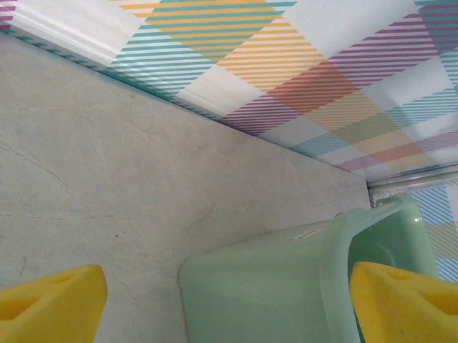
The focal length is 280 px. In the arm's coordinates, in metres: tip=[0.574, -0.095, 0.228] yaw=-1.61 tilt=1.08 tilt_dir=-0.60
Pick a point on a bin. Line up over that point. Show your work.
Bin: at (274, 287)
Going straight down, the gripper lands at: (51, 284)
Error right in the image ≈ 0.109 m
Error up in the image ≈ -0.003 m
Image right, in the arm's axes = (cos(yaw), sin(yaw)) = (cos(-1.61), sin(-1.61)) = (-0.039, -0.999)
Image up, in the arm's axes = (-sin(yaw), cos(yaw)) = (0.999, -0.039)
Move = error right * image right + error up * image up = 0.109 * (-0.039, -0.999) + (-0.003) * (0.999, -0.039) = (-0.007, -0.109) m
Goal = tip + move = (0.574, -0.095) + (-0.007, -0.109) = (0.567, -0.204) m
Distance to move = sqrt((-0.007)^2 + (-0.109)^2) = 0.109 m
Lined up to begin with (within 0.02 m)? 0.109 >= 0.02, so no
